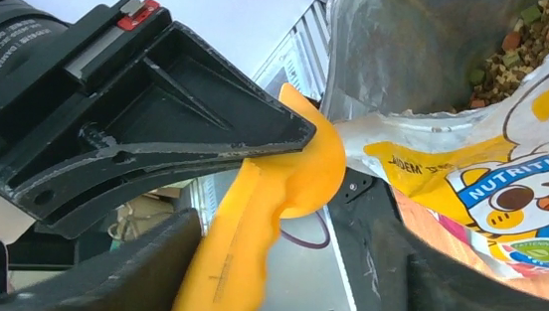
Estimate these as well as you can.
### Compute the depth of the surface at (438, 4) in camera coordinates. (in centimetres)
33.6

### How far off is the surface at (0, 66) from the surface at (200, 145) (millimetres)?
89

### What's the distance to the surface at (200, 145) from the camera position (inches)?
7.2

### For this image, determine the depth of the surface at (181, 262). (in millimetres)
126

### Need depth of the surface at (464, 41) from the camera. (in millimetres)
372

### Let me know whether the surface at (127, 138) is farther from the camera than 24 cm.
nope

